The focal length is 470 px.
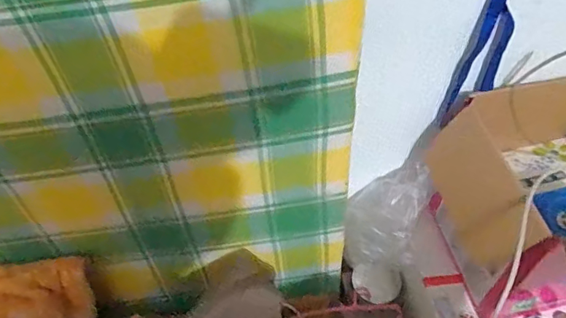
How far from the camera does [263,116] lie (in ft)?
1.251

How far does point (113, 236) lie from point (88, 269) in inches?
1.95

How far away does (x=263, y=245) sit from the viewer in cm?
50.9

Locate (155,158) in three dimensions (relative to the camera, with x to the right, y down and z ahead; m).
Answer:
(-0.110, 0.000, 0.404)

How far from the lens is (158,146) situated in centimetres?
39.3

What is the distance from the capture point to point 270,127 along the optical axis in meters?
0.391

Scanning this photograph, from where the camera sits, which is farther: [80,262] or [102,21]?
[80,262]

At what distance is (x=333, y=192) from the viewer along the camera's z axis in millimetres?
458

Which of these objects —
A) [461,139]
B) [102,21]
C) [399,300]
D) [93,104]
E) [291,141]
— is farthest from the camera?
[399,300]

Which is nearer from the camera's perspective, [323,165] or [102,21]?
[102,21]

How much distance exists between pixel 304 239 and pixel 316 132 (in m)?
0.152

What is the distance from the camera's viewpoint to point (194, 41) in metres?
0.332

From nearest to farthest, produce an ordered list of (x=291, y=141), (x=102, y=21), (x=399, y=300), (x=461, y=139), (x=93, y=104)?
(x=102, y=21), (x=93, y=104), (x=291, y=141), (x=461, y=139), (x=399, y=300)

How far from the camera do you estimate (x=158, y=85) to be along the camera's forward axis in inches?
14.00

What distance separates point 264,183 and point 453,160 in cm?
18.6

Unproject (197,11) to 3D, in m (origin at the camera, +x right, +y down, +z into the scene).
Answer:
(-0.057, -0.098, 0.316)

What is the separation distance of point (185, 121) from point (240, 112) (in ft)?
0.151

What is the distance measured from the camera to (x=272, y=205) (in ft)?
1.505

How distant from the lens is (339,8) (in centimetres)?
32.0

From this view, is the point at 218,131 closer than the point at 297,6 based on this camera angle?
No

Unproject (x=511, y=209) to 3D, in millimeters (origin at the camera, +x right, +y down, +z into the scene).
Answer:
(195, 43, 401)

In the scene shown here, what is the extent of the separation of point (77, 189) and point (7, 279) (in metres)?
0.117

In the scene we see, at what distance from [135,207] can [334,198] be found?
19.3cm
